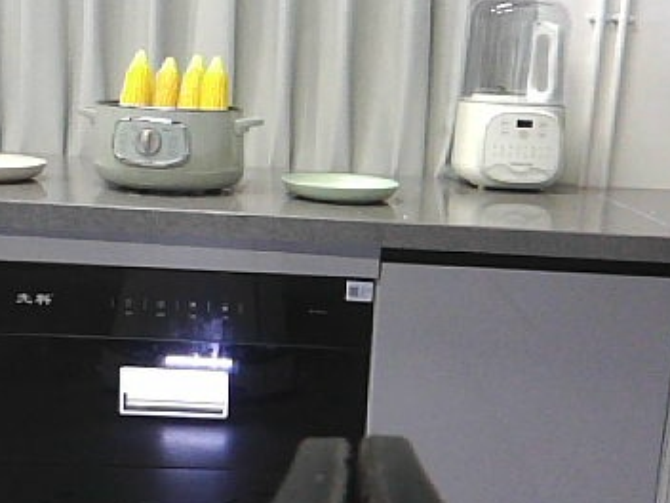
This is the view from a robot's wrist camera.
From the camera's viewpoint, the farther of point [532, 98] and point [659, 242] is point [532, 98].
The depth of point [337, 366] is 5 feet.
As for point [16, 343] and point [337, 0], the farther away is point [337, 0].
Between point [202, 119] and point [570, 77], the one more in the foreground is point [202, 119].
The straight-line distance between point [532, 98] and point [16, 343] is 3 feet.
